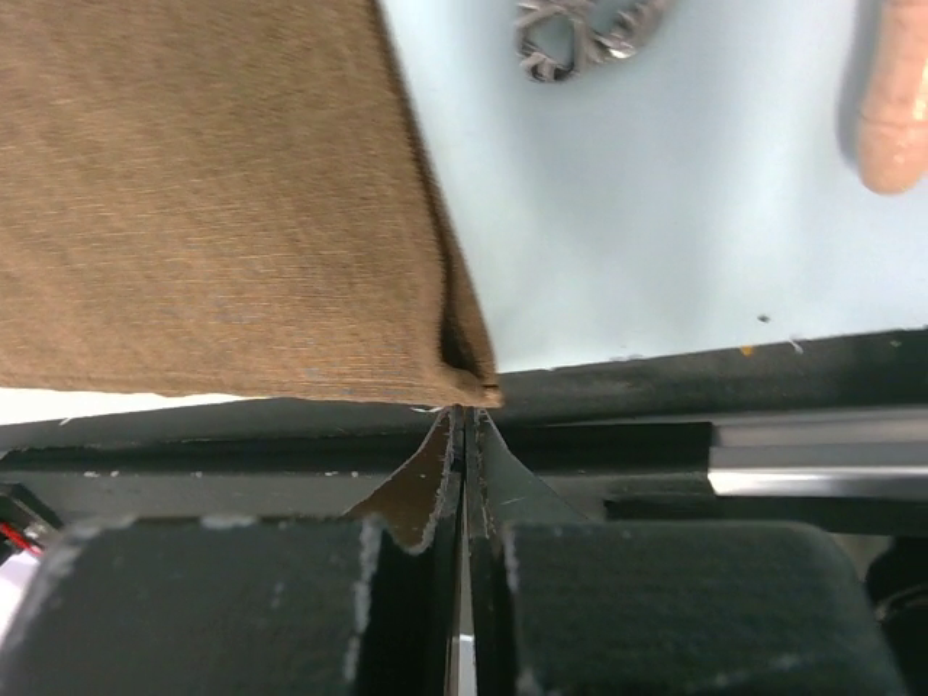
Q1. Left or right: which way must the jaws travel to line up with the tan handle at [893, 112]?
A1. right

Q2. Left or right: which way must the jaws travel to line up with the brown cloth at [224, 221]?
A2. left

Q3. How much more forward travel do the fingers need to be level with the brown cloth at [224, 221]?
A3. 5.1 centimetres

